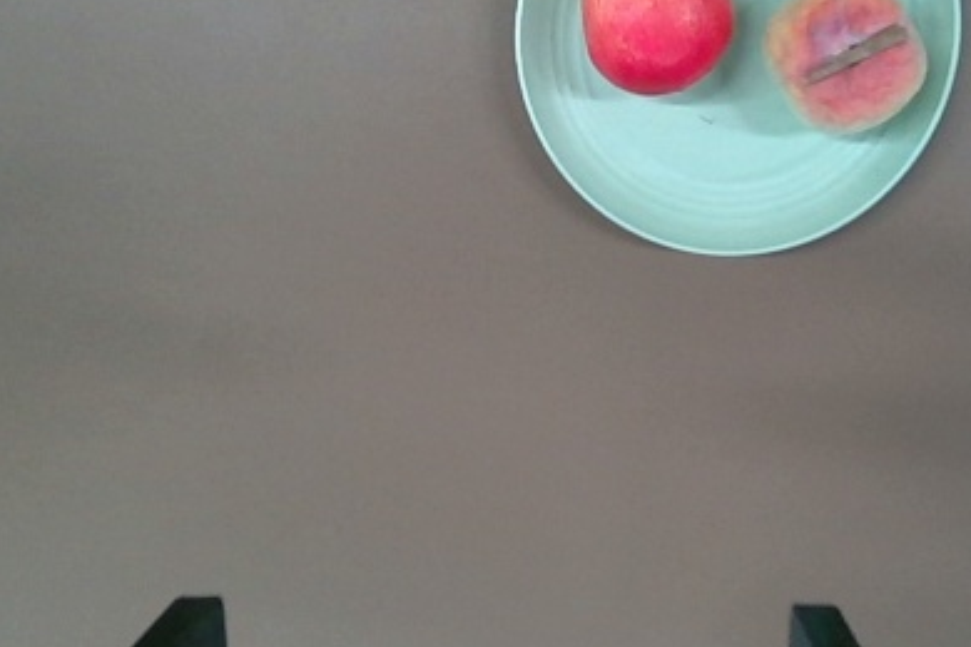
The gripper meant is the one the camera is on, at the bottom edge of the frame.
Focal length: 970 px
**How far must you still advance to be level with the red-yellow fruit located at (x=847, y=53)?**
30.6 cm or so.

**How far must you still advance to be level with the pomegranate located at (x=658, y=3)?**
30.5 cm or so.

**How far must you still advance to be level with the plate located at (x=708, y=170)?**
37.6 cm or so.

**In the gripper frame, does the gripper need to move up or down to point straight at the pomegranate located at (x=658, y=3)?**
For pointing at the pomegranate located at (x=658, y=3), the required vertical shift in the gripper's own frame is up.

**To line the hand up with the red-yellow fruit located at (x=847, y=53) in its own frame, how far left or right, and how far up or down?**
Shift 14.0 cm to the right and 13.0 cm up.

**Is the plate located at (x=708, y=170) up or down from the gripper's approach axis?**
For pointing at the plate located at (x=708, y=170), the required vertical shift in the gripper frame is up.

